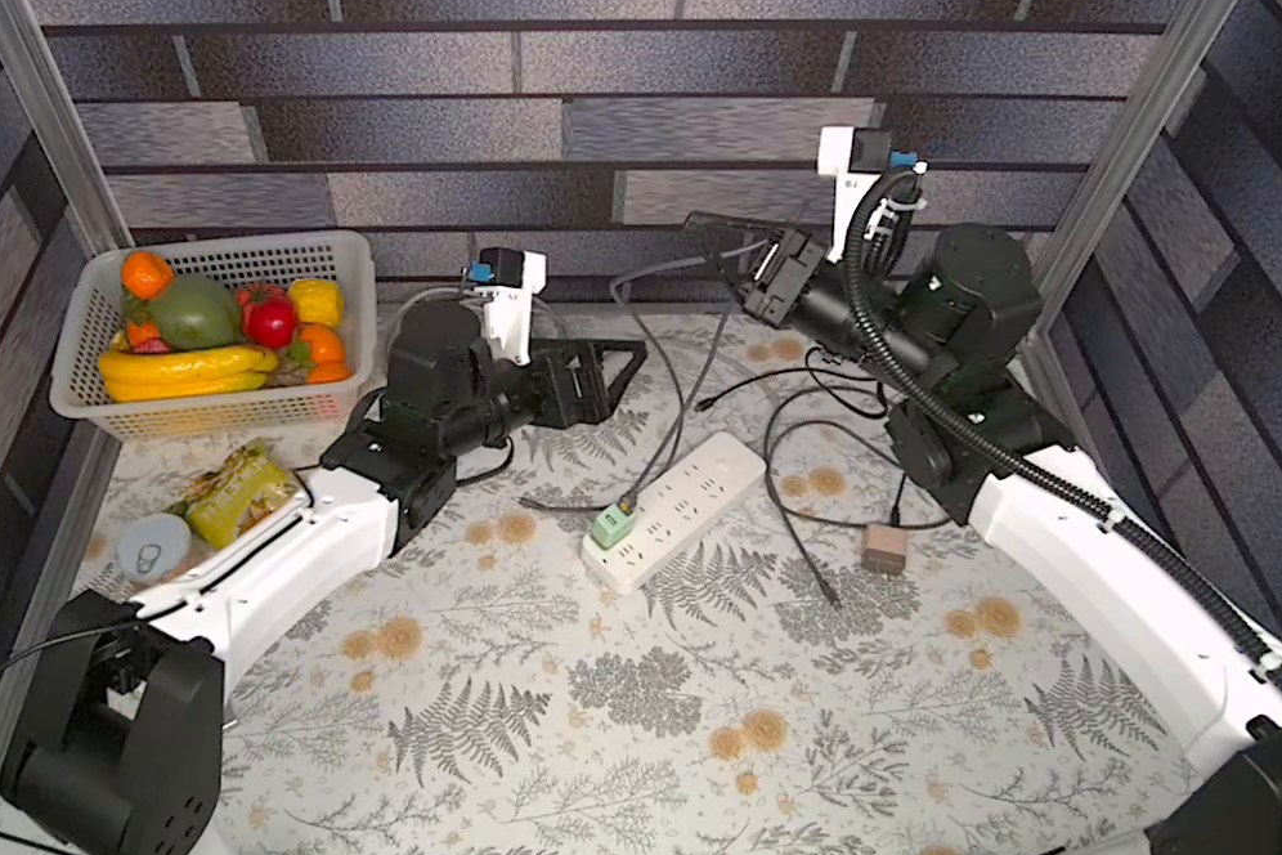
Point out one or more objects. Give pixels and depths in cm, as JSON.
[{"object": "green charger plug", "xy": [609, 527], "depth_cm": 94.1}, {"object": "green plastic mango", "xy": [193, 310], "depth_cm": 109.7}, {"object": "white plastic fruit basket", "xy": [173, 336], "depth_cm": 107.6}, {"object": "white power strip", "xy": [726, 465], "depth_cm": 105.5}, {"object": "orange plastic tangerine", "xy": [146, 274], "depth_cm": 110.9}, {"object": "pull-tab food can", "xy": [152, 547], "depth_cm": 94.0}]
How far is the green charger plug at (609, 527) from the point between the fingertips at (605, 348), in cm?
21.3
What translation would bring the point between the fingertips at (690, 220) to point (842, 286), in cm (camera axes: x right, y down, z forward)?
9.2, 5.4, -5.6
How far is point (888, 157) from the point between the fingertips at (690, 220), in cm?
13.9
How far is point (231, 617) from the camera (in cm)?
49.5
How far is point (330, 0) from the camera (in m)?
0.955
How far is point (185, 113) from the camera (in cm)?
105.1
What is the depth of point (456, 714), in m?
0.898
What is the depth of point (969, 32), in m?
0.988
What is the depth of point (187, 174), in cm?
111.2
